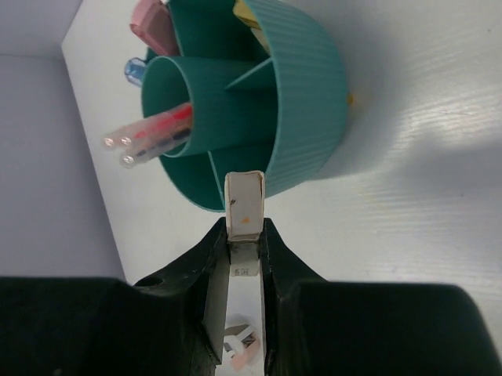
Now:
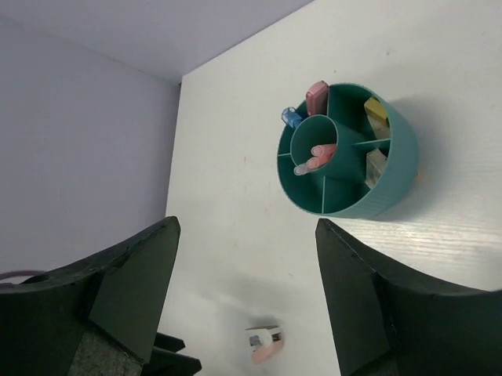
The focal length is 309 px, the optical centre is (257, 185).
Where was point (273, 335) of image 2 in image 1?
[243, 340]
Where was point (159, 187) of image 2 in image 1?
[93, 188]
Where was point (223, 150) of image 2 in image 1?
hidden
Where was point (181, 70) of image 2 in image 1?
[55, 38]
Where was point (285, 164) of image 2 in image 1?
hidden
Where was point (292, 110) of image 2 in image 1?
[137, 61]
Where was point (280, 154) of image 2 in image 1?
hidden
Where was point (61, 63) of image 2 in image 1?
out of view
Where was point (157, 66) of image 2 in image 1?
[20, 43]
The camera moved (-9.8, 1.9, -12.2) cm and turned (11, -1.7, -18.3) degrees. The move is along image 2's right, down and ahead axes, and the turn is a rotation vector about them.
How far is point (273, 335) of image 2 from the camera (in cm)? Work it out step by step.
Match in image 1: (243, 340)
Lens distortion: small
With the camera's turn undone = (243, 340) rotated by (-11, 1.7, 18.3) degrees = (187, 409)
Shift in x = 187 - 273 = -86 px
Pixels from centre = 187 - 257 = -70 px
Depth = (focal length · move right - pixels from centre · move ahead) / shift = (309 · (-9.8) - (-70) · (-12.2)) / (-86) = (-3028.2 - 854) / (-86) = -3882.2 / (-86) = 45.1 cm
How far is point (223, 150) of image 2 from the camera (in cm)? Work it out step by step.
Match in image 1: hidden, so can't triangulate
Depth by eye ≈ 64.7 cm
